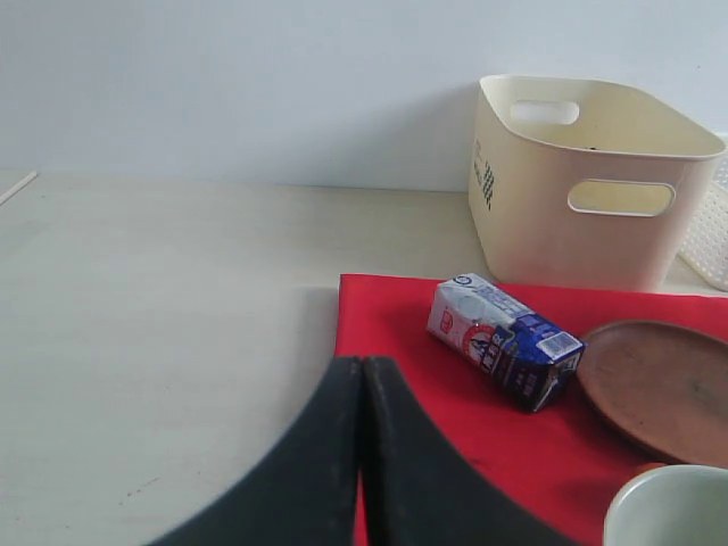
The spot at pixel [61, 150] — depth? I'd estimate 26.8in.
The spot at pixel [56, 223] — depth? I'd estimate 23.2in.
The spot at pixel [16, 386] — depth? I'd estimate 15.4in.
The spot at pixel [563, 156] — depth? I'd estimate 16.9in.
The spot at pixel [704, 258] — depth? I'd estimate 22.2in.
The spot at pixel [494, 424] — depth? I'd estimate 14.1in.
